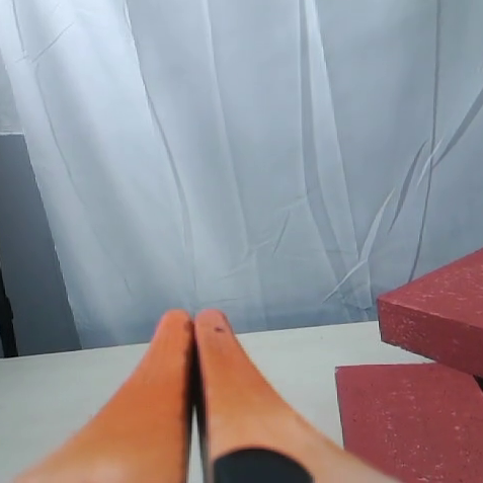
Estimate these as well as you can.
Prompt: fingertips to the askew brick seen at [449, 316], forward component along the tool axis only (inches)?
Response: 11.9

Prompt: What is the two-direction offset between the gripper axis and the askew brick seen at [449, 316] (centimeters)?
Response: right 23.9, then down 17.6

